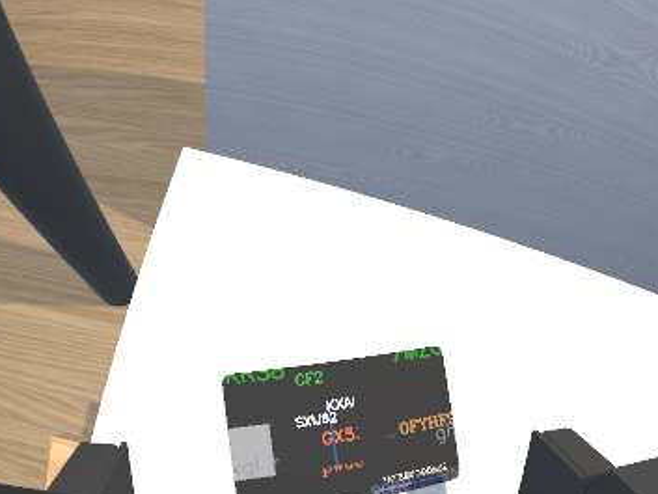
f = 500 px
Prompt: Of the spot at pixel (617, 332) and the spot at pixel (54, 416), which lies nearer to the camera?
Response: spot at pixel (617, 332)

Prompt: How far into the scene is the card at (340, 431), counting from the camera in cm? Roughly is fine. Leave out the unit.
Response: 17

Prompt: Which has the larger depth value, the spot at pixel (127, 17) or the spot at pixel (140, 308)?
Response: spot at pixel (127, 17)

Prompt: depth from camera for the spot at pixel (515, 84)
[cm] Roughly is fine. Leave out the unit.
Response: 44

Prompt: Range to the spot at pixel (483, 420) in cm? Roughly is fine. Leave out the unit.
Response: 19

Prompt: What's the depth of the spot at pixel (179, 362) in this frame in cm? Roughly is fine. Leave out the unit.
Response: 17

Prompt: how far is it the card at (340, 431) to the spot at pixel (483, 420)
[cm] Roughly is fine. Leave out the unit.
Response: 6

